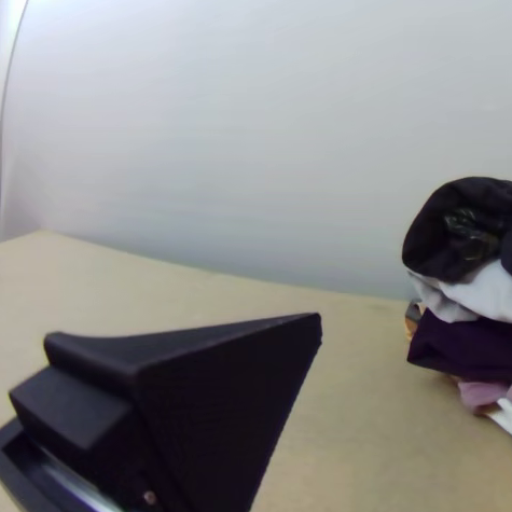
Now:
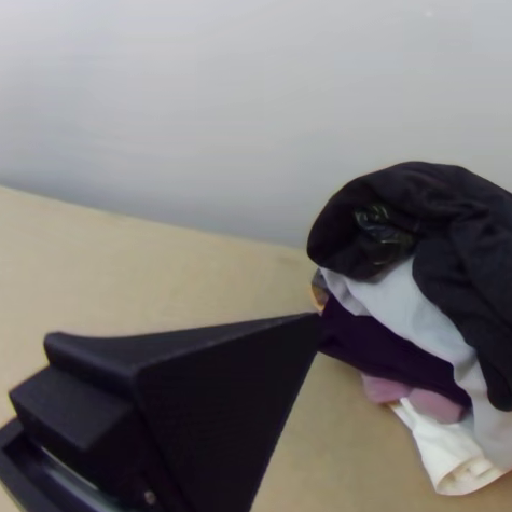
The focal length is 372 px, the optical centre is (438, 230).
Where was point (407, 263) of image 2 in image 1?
[496, 260]
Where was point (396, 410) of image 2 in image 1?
[493, 416]
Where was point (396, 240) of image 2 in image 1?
[483, 239]
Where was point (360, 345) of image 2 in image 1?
[456, 348]
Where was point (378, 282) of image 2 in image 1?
[471, 282]
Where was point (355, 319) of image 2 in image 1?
[450, 327]
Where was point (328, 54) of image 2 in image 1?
[402, 118]
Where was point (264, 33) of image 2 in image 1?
[343, 104]
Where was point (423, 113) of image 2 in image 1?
[495, 164]
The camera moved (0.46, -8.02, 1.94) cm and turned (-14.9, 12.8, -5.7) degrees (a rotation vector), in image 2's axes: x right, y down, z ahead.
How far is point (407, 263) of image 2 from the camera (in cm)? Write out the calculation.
Match in image 1: (496, 260)
Lens distortion: small
Without the rotation = (496, 260) rotated by (14.9, -12.8, 5.7) degrees = (414, 164)
Shift in y = 164 − 263 = -99 px
Pixels from centre = 164 − 230 = -66 px
Depth = (focal length × move down − pixels from centre × move ahead) / shift = (372 × (-8.02) − (-66) × 1.94) / (-99) = (-2983.44 − (-128.04)) / (-99) = -2855.4 / (-99) = 28.8 cm
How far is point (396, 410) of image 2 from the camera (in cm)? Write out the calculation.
Match in image 1: (493, 416)
Lens distortion: too large to triangulate
Estimated depth ≈ 30.3 cm
